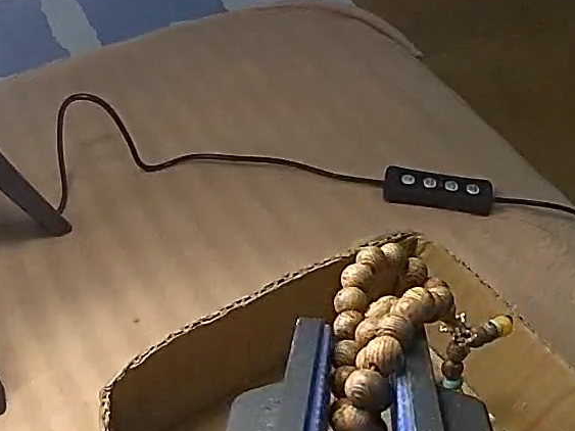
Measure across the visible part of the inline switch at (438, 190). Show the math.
Physical size ≈ 7.2 cm
Endpoints: (382, 182), (495, 199)
Size in pixels = √((495 - 382)² + (199 - 182)²) = 114 px
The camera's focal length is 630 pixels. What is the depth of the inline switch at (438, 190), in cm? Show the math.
Distance = focal length × physical size / size in pixels = 630 × 7.2 / 114 = 39.8 cm
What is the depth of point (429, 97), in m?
0.479
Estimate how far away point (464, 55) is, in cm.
114.6
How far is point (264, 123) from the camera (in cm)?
42.2
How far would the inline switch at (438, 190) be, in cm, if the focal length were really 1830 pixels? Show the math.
Distance = focal length × physical size / size in pixels = 1830 × 7.2 / 114 = 115.6 cm
